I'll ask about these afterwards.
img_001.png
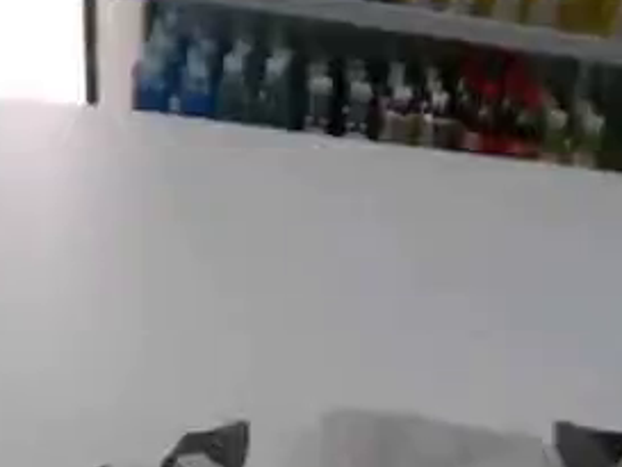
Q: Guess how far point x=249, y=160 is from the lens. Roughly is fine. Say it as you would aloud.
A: Five hundred seventeen millimetres
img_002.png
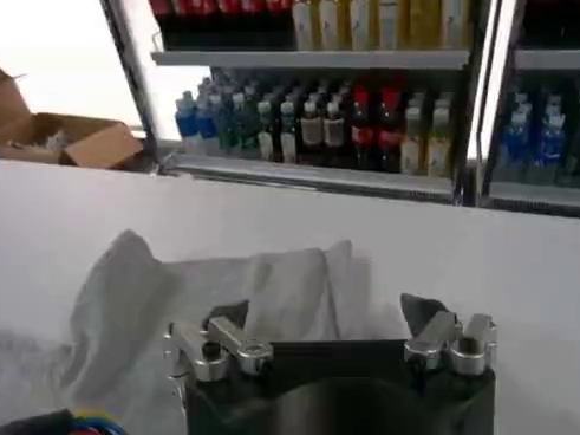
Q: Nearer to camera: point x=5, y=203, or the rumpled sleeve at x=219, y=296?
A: The rumpled sleeve at x=219, y=296
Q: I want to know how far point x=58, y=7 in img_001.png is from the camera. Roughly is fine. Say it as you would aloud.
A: One thousand eight hundred ninety-four millimetres
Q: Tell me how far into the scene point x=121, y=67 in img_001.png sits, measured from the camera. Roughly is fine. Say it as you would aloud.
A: One thousand five hundred fifty-nine millimetres
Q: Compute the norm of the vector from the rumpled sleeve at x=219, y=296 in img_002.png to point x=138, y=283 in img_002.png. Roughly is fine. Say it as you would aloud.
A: Fifty-three millimetres
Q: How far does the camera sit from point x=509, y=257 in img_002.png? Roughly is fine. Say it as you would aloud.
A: Two hundred forty-one millimetres
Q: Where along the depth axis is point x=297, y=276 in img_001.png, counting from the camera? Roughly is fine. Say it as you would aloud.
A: Four hundred two millimetres
